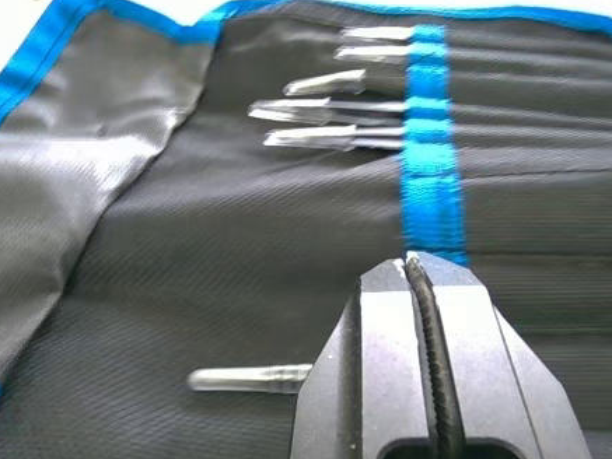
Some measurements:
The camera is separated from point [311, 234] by 124mm.
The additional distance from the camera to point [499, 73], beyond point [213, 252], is 52mm.
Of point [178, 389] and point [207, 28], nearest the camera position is point [178, 389].
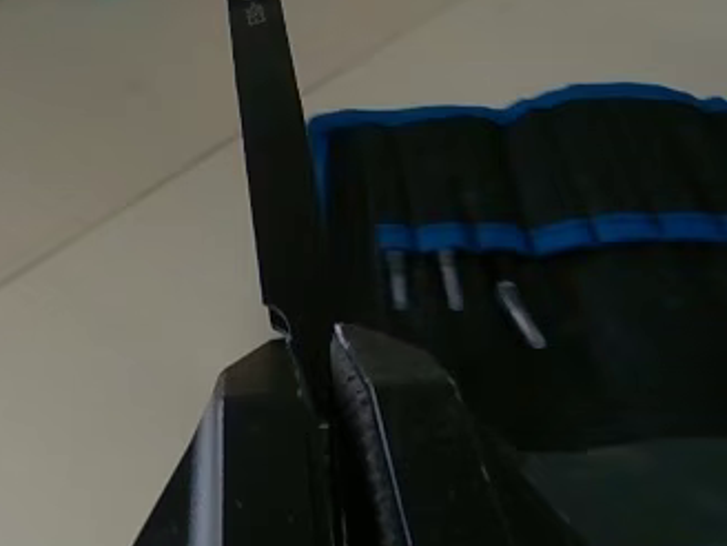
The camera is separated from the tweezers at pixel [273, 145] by 121mm.
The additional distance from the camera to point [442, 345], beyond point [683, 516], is 39mm.
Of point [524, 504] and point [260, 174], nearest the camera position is point [524, 504].
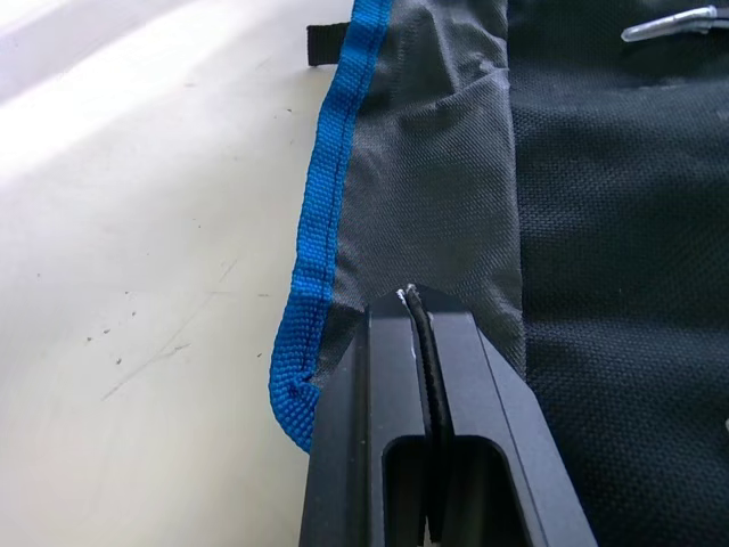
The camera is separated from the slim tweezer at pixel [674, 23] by 141mm.
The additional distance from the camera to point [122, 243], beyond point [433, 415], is 76mm.
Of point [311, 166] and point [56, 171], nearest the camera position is point [311, 166].
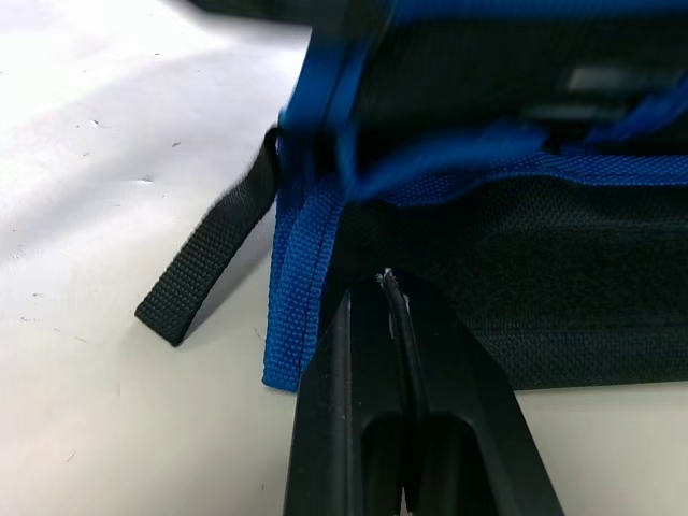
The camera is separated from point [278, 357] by 91mm.
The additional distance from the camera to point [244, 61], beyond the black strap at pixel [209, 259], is 73mm.
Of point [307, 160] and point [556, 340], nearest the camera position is point [556, 340].
